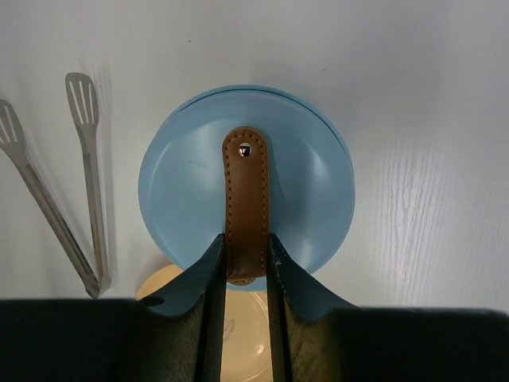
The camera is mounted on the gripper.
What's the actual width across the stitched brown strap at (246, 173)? Around 1.9 cm, I'd say.
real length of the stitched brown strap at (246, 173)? 7.4 cm, roughly.
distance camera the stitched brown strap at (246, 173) That's 13.5 cm.
